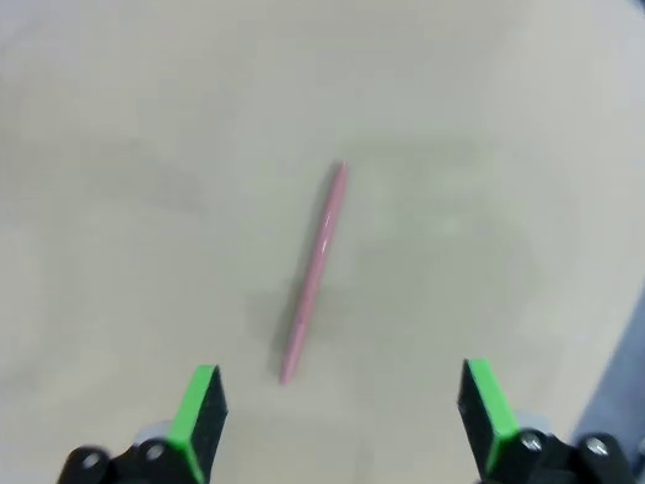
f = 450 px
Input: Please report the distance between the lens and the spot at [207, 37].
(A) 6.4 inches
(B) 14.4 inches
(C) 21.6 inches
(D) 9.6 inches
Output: D
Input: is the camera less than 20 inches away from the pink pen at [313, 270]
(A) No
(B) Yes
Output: B
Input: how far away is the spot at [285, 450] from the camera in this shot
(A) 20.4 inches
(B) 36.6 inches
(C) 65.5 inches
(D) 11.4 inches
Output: D
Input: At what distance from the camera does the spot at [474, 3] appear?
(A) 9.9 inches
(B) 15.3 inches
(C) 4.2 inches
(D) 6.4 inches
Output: A
